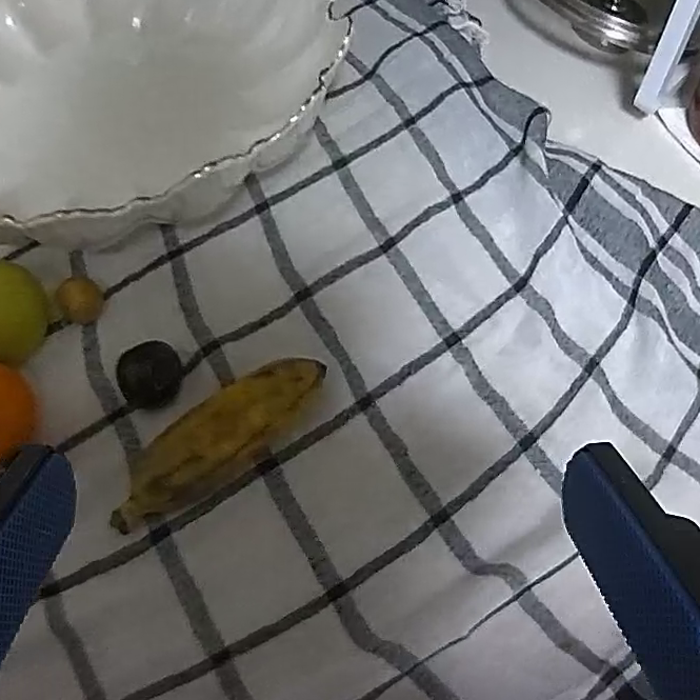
Prompt: The spotted banana narrower than 2.1 inches? Yes or no?
Response: yes

Prompt: in this photo, which way does the white scalloped bowl @ <97, 79> have to slide to end up at the checked cloth @ <414, 384>: right or left?
Response: right

Prompt: Where is the white scalloped bowl @ <97, 79> relative to the spotted banana in the image, left or right?
Response: left

